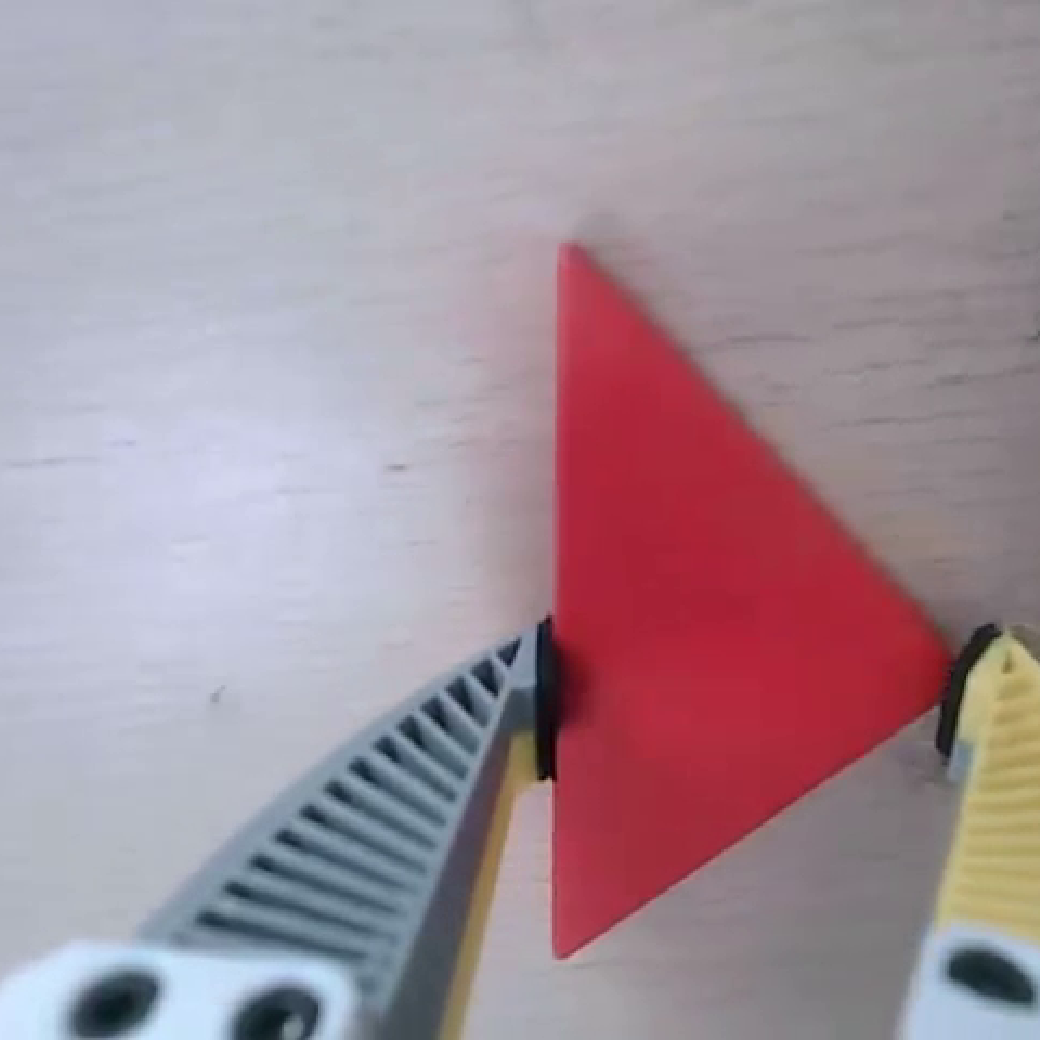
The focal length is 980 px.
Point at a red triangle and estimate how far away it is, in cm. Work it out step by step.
Location: (687, 653)
Endpoints: (553, 602), (917, 605)
Size in pixels = sqrt((917 - 553)^2 + (605 - 602)^2) = 364 px
True size ≈ 4.4 cm
Distance = focal length * true size / size in pixels = 980 * 4.4 / 364 = 11.8 cm
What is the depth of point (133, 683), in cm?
12.5
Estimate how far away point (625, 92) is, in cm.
9.6
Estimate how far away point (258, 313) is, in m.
0.106
